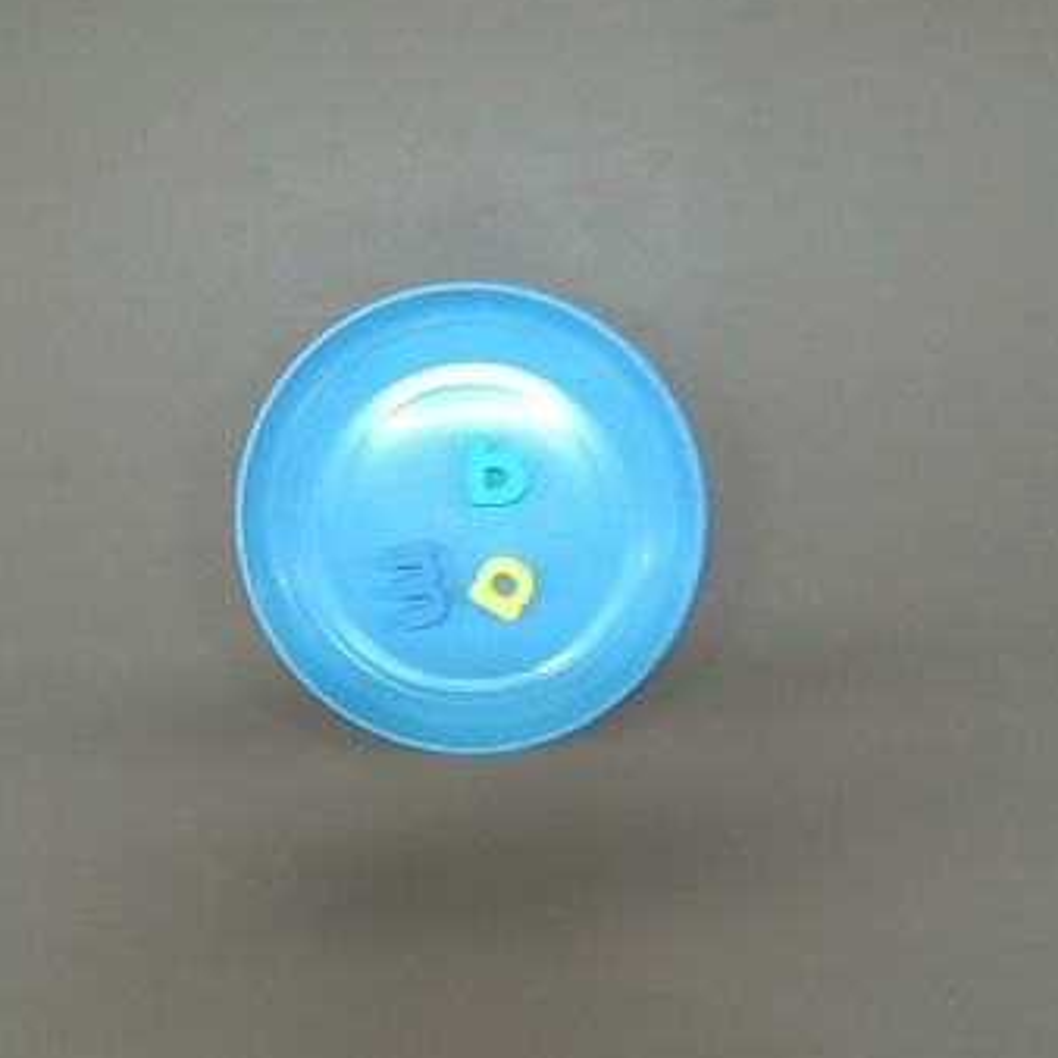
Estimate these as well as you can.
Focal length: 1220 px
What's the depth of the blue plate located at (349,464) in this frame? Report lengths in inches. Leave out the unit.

20.5

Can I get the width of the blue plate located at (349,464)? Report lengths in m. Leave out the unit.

0.197

